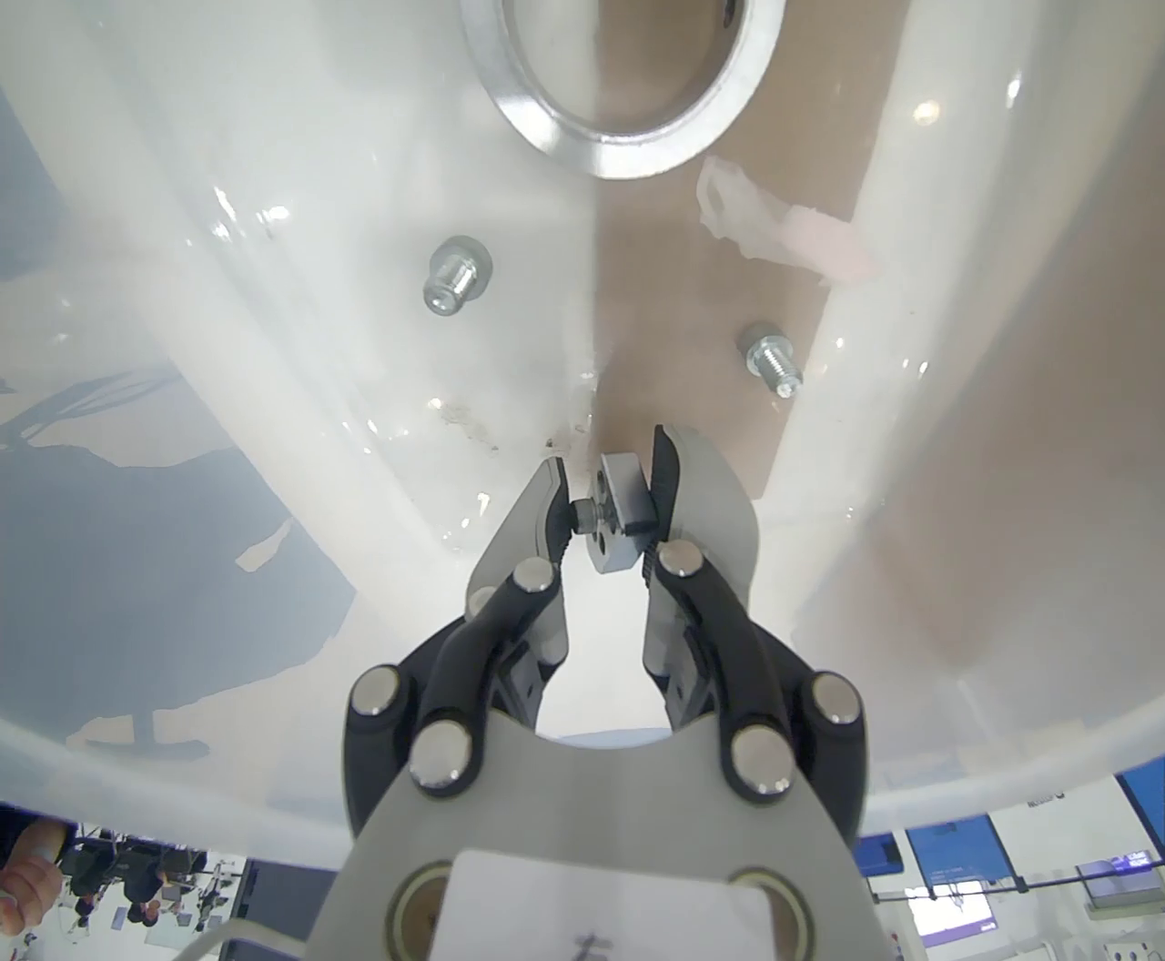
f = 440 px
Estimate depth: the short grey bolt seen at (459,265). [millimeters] 96 mm
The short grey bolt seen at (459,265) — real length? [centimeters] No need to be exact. 2 cm
